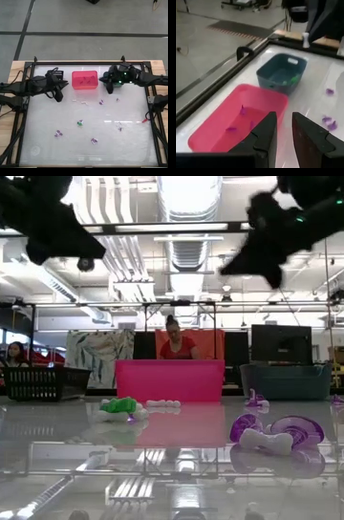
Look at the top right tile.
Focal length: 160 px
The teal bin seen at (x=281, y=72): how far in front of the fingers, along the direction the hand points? approximately 42.2 cm
